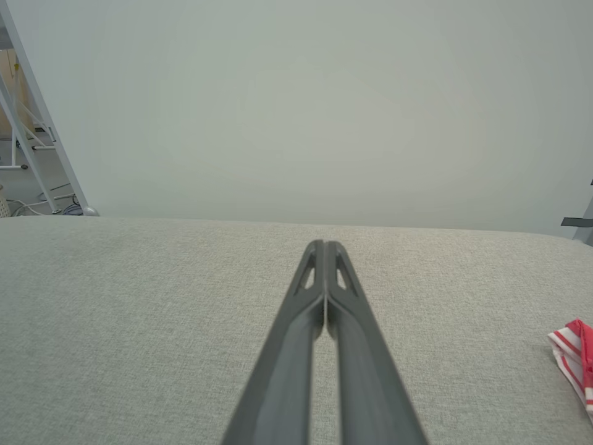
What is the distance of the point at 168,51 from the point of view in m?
0.59

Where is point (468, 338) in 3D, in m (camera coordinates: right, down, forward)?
(0.153, 0.103, 0.259)

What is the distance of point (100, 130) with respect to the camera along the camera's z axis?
2.339 ft

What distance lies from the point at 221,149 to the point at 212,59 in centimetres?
17.6

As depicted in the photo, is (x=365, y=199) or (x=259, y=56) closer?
(x=259, y=56)

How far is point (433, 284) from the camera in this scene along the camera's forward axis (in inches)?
12.64

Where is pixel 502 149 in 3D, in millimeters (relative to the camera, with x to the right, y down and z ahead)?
(385, -137, 538)

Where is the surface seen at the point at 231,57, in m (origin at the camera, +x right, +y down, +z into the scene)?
(-0.120, -0.307, 0.567)

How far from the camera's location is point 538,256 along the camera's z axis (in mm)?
367

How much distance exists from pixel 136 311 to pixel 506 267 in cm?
41.3

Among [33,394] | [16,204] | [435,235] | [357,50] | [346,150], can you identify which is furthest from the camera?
[16,204]

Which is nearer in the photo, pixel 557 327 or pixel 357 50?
pixel 557 327

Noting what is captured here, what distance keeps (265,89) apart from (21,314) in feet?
1.62

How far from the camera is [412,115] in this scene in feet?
1.79

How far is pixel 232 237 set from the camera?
1.430 ft

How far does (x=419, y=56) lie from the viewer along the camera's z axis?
0.50 m

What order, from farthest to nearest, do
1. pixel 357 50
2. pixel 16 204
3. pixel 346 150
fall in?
pixel 16 204, pixel 346 150, pixel 357 50

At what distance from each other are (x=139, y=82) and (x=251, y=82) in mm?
244

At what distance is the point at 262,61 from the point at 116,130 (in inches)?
15.17

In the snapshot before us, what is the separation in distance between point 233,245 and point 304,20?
0.40 metres

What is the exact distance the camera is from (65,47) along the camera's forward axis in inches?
24.64

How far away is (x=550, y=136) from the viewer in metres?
0.51

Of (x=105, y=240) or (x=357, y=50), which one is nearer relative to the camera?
(x=105, y=240)
